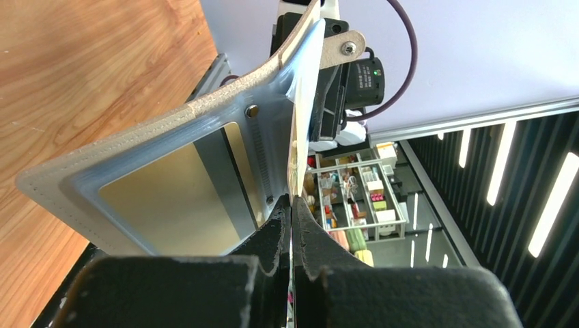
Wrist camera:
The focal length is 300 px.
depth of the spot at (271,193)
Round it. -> About 6 in.
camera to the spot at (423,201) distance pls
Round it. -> The camera is 171 in from the spot at (423,201).
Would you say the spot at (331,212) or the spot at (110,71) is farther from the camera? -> The more distant is the spot at (331,212).
